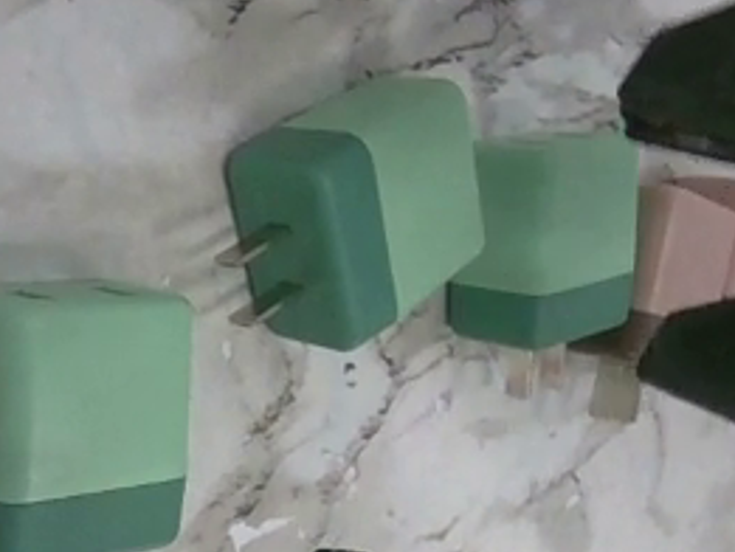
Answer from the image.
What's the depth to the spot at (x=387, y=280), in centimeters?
24.5 cm
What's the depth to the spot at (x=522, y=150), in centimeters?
28.9 cm
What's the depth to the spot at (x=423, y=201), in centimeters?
25.1 cm
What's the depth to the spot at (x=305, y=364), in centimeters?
27.3 cm
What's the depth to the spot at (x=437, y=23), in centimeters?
28.7 cm
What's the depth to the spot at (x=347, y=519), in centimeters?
29.4 cm
